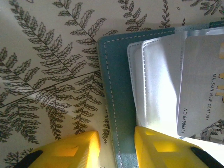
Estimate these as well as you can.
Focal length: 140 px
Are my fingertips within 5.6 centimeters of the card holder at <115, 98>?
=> yes
